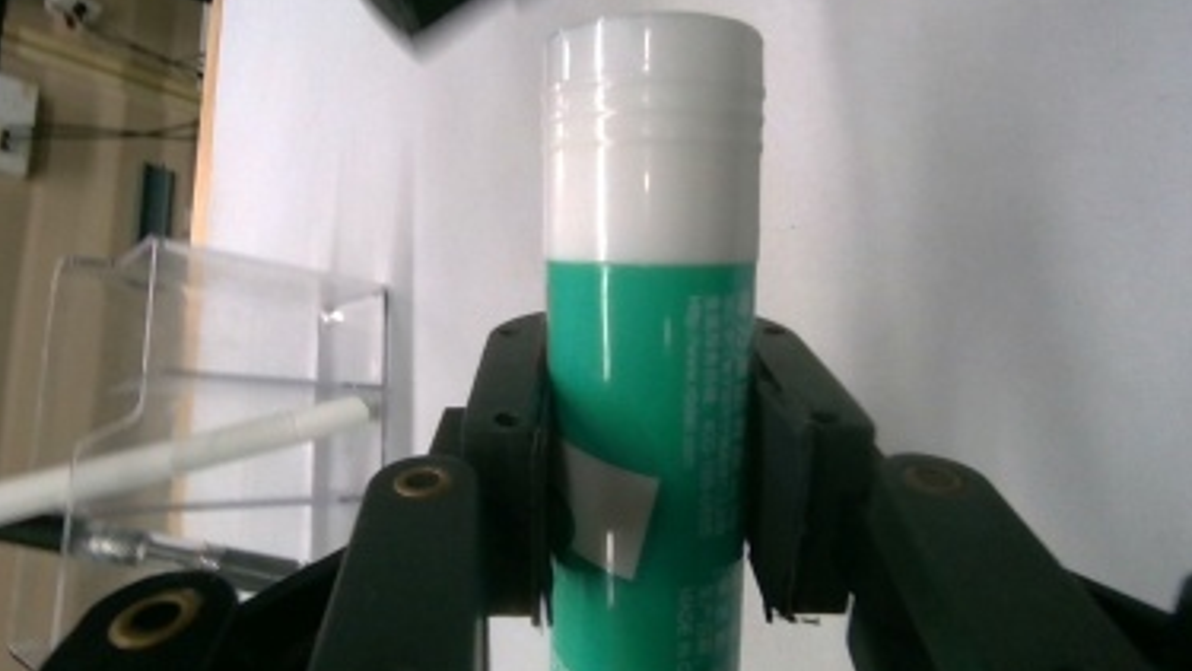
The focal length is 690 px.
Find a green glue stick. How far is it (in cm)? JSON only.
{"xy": [653, 100], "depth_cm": 7.4}
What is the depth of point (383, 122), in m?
0.298
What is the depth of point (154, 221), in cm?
140.4
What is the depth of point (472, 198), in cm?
24.7
